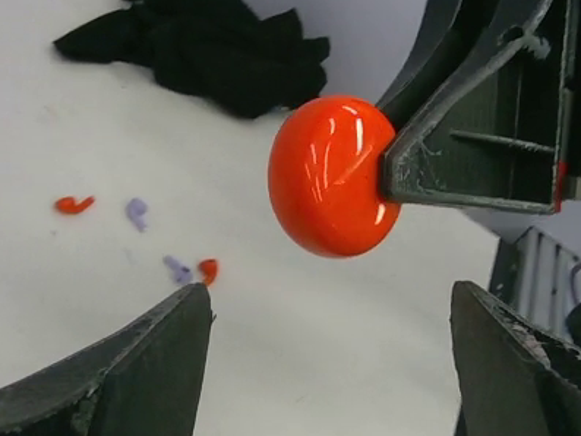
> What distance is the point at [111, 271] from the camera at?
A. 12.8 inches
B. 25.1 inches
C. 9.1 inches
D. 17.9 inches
D
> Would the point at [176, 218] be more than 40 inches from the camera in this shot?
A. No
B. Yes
A
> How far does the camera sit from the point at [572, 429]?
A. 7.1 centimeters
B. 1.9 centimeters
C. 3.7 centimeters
A
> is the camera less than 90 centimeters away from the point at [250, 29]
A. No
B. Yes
B
